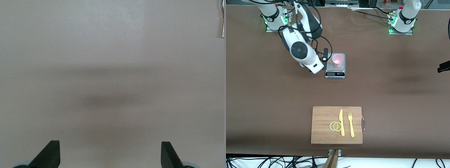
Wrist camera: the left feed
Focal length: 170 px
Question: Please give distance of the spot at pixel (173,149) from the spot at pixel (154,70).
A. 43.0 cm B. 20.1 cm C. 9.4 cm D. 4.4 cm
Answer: A

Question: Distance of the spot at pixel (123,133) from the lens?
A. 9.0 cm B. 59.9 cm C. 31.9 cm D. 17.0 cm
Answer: B

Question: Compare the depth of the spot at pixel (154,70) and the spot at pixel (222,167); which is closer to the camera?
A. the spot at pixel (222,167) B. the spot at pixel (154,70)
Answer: B

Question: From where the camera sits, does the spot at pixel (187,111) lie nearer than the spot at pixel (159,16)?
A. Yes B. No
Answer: B

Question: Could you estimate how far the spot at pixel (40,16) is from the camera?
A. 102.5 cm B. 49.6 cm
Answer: B

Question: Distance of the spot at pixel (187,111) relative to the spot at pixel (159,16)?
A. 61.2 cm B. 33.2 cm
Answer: B

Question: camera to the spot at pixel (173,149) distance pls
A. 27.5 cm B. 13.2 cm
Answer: B

